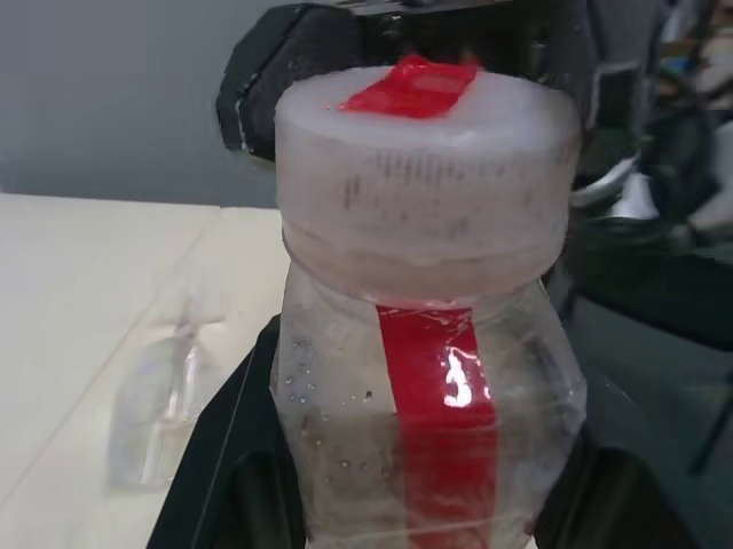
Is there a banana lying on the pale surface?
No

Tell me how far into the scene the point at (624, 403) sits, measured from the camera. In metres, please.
0.065

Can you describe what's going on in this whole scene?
A clear container with a whitish lid and red strips is held up close to the camera by a dark gripper. Behind it are a pale surface with a clear plastic-looking item on it and a plain grey wall. Dark, blurry equipment fills the right side.

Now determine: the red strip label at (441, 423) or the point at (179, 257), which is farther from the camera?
point at (179, 257)

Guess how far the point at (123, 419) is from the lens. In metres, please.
0.274

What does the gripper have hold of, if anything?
A clear container with a whitish lid

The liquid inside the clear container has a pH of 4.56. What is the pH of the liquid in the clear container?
4.56

